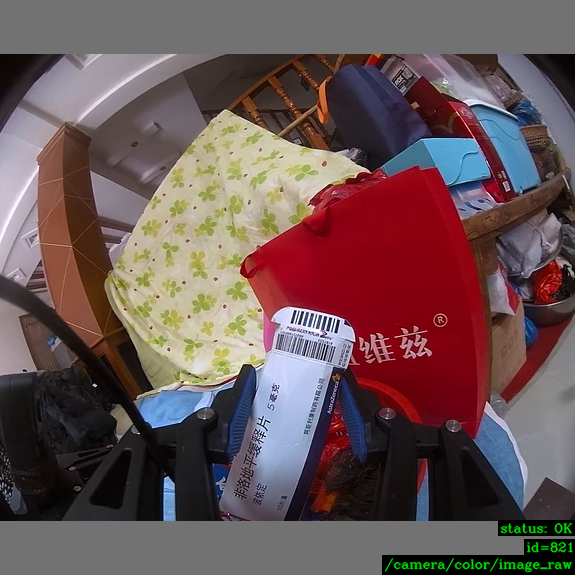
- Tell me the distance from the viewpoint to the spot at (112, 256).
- around 345.5 centimetres
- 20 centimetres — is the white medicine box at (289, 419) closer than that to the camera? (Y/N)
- Y
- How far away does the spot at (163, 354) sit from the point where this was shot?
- around 94.7 centimetres
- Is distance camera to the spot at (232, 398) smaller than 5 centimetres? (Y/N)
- N
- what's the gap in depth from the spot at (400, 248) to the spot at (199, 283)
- around 92.1 centimetres
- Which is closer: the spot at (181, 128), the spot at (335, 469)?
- the spot at (335, 469)
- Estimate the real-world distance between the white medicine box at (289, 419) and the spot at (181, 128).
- around 329.9 centimetres
